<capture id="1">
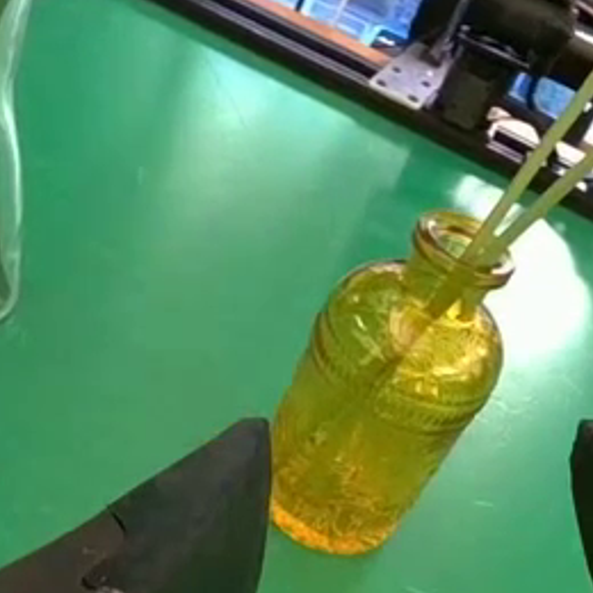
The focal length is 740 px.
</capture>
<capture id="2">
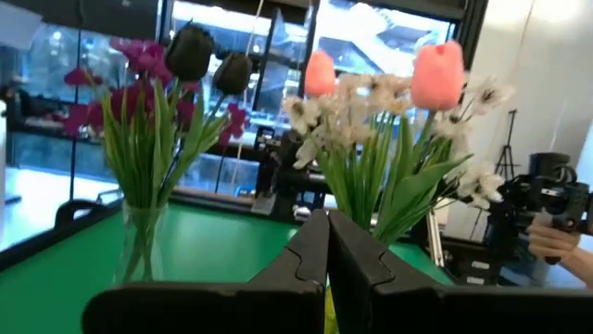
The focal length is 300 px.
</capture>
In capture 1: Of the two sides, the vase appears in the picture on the right.
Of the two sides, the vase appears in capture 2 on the left.
